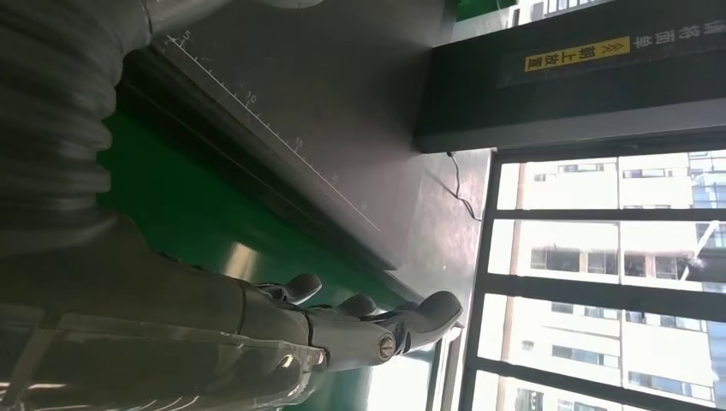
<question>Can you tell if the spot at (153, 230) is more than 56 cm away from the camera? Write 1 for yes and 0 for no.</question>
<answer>0</answer>
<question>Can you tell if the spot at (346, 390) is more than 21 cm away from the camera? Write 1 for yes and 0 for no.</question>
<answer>1</answer>
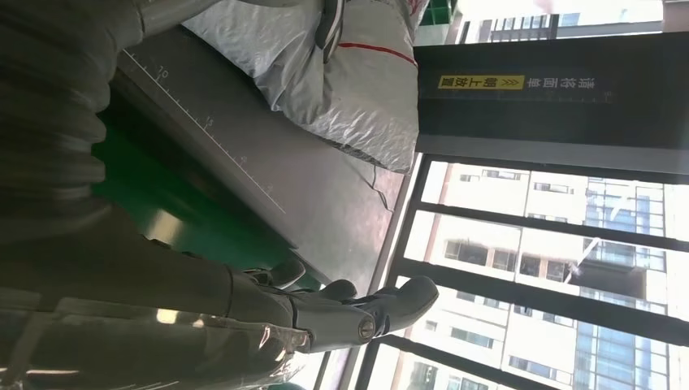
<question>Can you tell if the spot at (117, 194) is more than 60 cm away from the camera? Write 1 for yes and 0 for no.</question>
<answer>0</answer>
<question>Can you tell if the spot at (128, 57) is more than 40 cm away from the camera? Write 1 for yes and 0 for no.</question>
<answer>0</answer>
